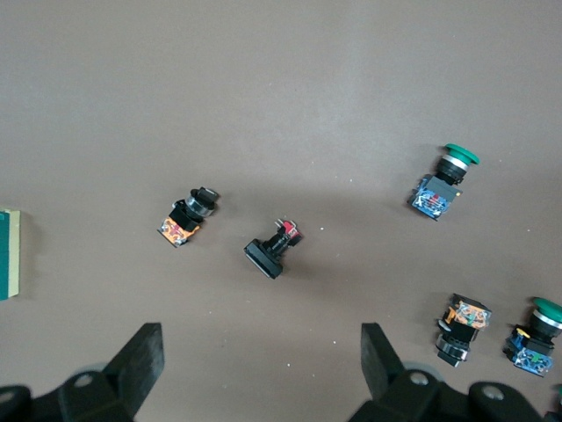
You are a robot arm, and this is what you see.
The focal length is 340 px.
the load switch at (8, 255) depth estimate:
18 inches
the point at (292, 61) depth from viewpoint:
15 inches
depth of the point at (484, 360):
16 inches
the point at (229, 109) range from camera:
16 inches
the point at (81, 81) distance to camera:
17 inches
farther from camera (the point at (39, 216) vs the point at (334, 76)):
the point at (39, 216)
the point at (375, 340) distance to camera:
5 inches
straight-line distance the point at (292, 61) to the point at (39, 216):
15 inches
